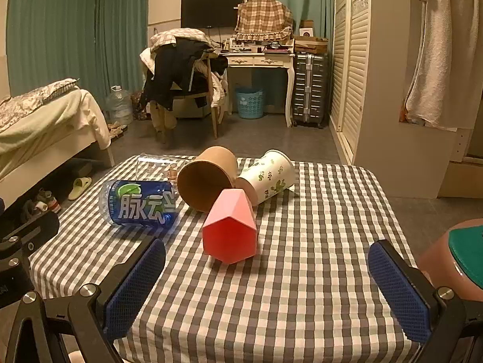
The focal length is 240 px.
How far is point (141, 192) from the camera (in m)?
0.304
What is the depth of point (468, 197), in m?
1.265
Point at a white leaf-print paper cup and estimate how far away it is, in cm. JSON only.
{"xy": [270, 177], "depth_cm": 37.4}
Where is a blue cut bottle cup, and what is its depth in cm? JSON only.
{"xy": [139, 205], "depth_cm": 29.9}
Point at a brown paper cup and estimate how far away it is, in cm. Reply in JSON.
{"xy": [206, 181], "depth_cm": 40.7}
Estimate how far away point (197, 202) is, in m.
0.375
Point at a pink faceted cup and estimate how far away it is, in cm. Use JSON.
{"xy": [230, 229], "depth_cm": 25.6}
